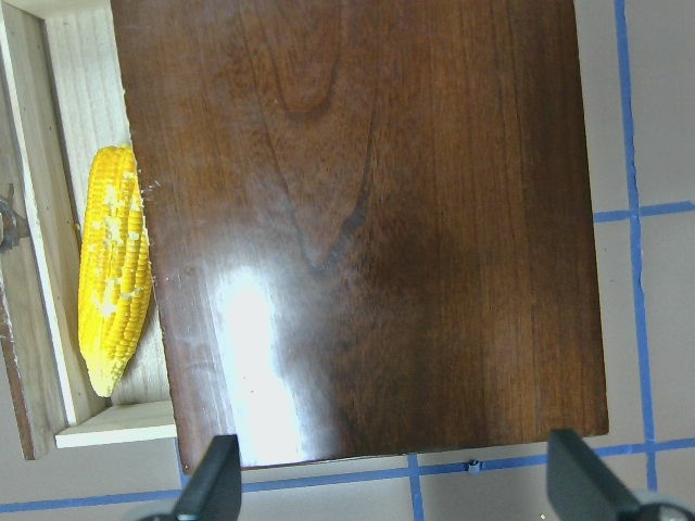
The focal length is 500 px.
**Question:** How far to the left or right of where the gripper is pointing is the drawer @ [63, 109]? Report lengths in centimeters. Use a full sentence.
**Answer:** Lining my fingers up with the drawer @ [63, 109] takes a sideways move of 23.3 cm to the left.

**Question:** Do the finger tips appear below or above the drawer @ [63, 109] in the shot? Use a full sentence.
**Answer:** The finger tips appear below the drawer @ [63, 109] in the shot.

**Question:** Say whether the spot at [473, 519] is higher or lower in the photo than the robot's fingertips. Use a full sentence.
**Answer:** In the photo, the spot at [473, 519] appears lower than the robot's fingertips.

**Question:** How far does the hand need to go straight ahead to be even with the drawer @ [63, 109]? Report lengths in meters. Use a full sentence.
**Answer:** Ignoring sideways offset, the drawer @ [63, 109] is ahead of the fingertips along the gripper's axis by 0.240 m.

